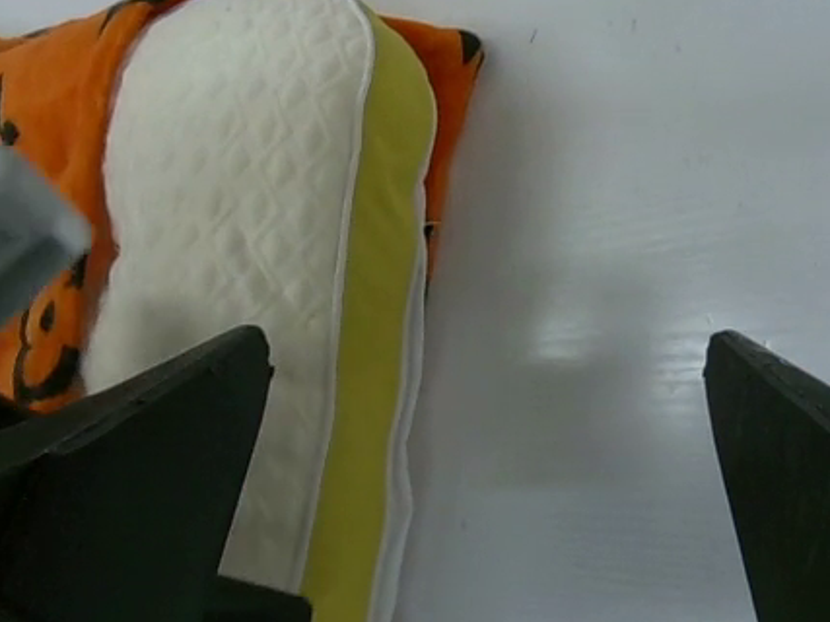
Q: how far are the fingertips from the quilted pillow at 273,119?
Estimated at 5.9in.
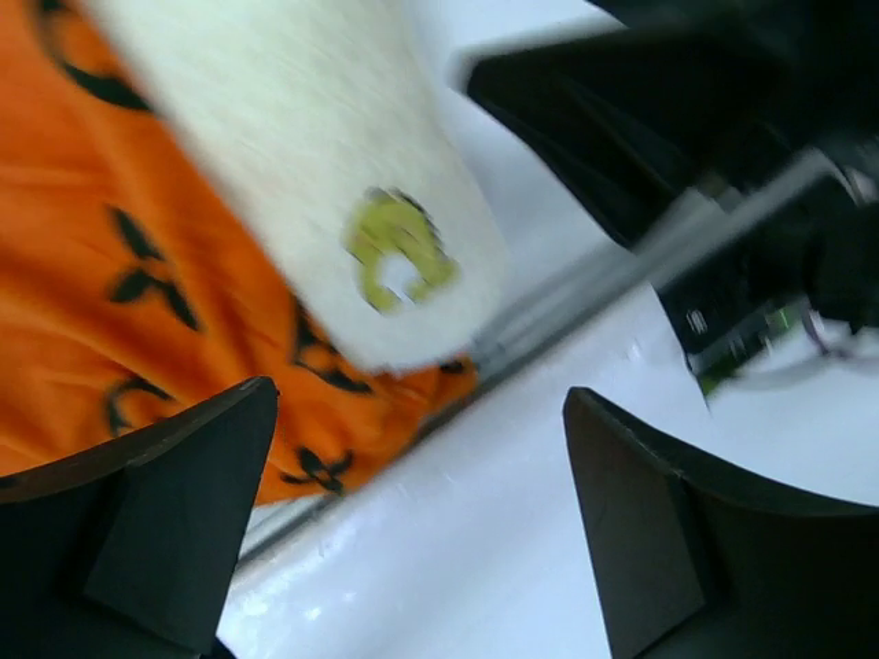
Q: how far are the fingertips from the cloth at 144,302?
Estimated at 8.6in.
